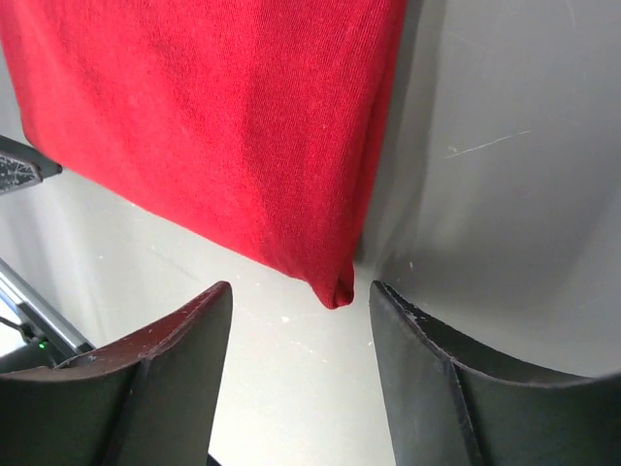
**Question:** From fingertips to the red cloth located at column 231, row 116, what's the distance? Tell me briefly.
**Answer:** Around 72 mm to the red cloth.

